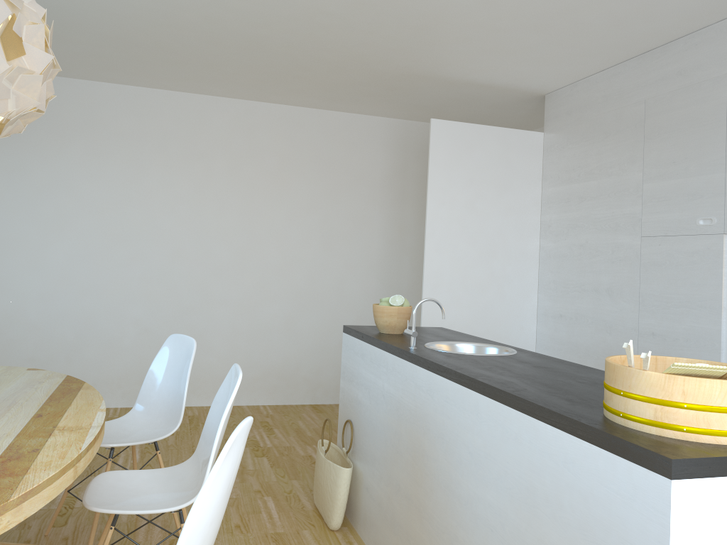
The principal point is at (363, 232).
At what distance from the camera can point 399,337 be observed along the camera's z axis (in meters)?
3.05

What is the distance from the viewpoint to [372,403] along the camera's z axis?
2944 mm

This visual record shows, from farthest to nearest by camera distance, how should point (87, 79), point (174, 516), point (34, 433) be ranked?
1. point (87, 79)
2. point (174, 516)
3. point (34, 433)

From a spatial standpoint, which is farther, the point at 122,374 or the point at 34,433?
the point at 122,374

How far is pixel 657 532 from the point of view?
4.07 ft

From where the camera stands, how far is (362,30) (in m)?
3.80

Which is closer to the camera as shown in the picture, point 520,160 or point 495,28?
point 495,28

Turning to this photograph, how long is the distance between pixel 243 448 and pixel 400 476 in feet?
3.91

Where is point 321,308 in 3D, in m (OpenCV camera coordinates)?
(-0.39, 0.69, 5.75)

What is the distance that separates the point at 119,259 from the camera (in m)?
5.26

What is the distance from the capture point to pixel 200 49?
4.29m

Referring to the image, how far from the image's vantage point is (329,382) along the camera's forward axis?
227 inches

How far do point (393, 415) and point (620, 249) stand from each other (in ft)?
7.03

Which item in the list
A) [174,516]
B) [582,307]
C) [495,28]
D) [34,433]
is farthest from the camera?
[582,307]

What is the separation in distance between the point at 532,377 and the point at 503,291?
2.75 m

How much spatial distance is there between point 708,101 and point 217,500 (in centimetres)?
327

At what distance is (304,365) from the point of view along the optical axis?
569 cm

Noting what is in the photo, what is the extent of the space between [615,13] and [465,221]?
1.84m

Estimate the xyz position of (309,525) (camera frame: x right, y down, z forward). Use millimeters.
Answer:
(-263, 1438, 3087)

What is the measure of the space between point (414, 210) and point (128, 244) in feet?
8.55

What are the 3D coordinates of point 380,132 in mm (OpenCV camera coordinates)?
(166, -957, 5981)

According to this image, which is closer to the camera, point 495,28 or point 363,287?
point 495,28

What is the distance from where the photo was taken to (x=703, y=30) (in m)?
3.49
